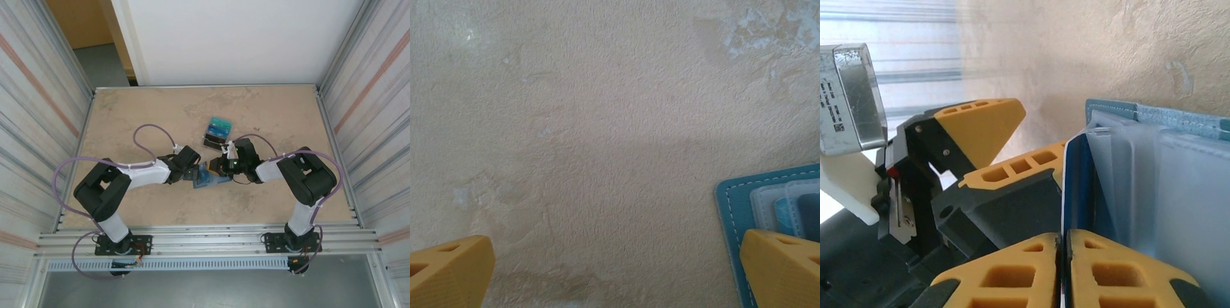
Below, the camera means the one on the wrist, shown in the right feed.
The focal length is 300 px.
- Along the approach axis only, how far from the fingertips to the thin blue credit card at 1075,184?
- 0.7in.
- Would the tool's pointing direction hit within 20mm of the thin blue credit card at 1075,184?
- Yes.
